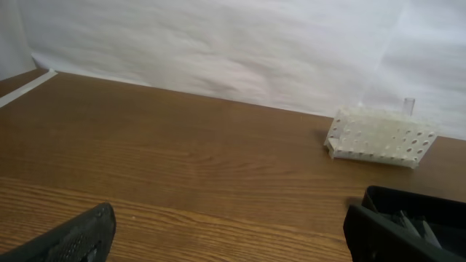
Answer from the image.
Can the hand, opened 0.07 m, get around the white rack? No
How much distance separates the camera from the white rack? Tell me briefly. 0.441 m or so.
